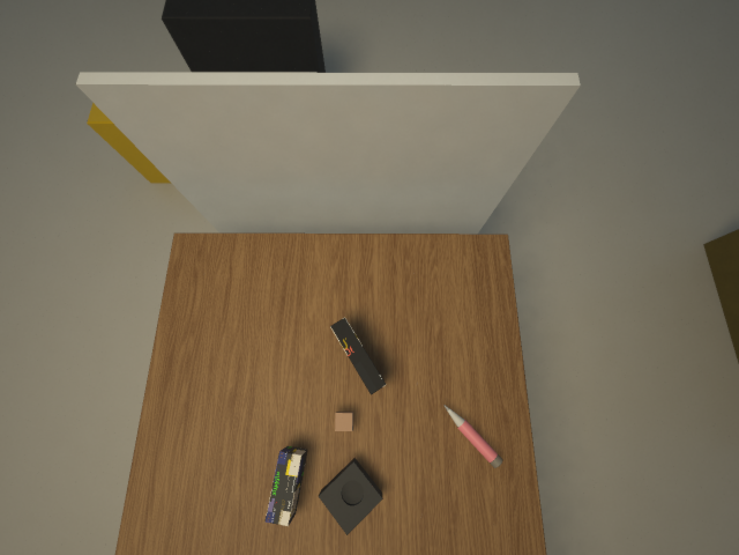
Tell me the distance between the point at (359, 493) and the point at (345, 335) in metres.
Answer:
About 0.22 m
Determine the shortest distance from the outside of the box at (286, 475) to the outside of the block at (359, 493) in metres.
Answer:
About 0.03 m
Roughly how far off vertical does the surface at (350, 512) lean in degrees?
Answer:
About 90°
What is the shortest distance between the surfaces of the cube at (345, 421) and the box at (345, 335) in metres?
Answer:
About 0.04 m
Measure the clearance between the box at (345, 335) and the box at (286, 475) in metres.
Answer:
About 0.13 m
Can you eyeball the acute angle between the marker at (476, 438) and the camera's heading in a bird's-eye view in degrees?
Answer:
About 42°
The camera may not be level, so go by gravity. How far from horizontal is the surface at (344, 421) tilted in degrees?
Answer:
About 0°
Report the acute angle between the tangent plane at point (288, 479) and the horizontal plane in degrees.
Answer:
About 0°
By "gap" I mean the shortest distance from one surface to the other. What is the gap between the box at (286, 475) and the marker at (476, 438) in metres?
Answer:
About 0.22 m
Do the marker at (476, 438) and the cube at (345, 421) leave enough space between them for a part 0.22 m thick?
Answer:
Nope
